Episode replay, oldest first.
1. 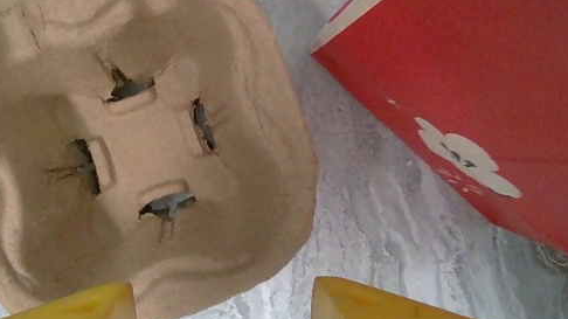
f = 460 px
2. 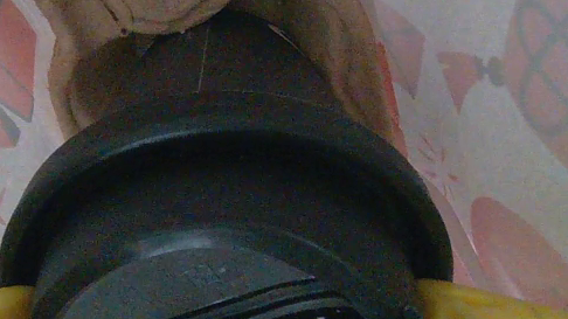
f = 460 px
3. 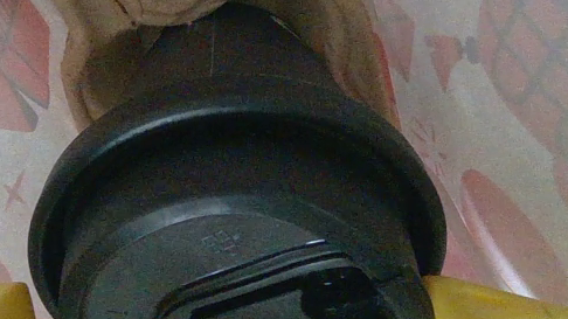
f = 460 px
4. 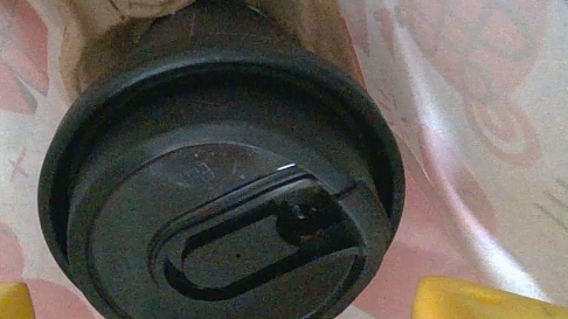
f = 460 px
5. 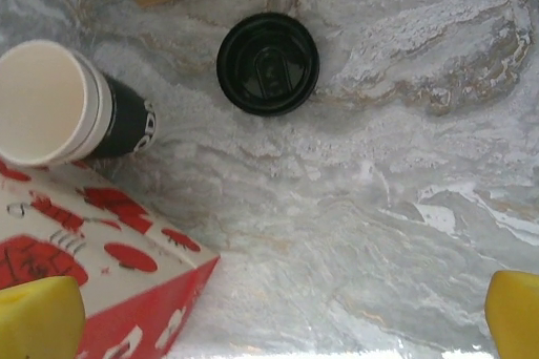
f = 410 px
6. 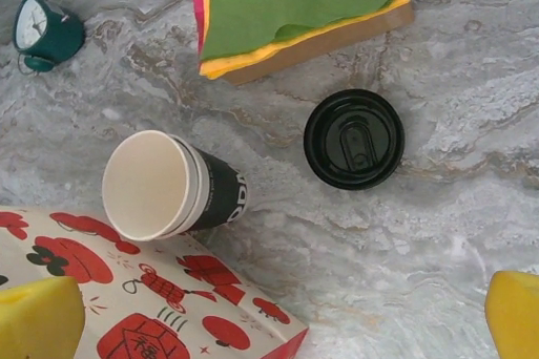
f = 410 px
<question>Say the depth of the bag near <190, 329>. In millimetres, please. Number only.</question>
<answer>269</answer>
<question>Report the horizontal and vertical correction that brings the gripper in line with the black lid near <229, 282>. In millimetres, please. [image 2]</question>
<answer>right by 1 / up by 20</answer>
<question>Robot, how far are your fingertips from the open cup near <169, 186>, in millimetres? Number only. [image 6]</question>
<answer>250</answer>
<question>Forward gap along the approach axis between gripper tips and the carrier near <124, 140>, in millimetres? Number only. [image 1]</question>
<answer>92</answer>
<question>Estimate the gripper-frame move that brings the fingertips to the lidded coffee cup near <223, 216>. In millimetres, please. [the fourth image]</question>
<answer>left by 0 / up by 15 / forward by 8</answer>
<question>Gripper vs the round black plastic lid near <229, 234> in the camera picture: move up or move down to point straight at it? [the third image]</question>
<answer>up</answer>
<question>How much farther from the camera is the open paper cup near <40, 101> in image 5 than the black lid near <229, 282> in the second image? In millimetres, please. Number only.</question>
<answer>226</answer>
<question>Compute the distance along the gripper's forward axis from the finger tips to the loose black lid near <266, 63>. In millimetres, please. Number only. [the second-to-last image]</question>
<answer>293</answer>
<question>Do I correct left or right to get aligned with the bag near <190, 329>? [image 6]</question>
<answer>left</answer>
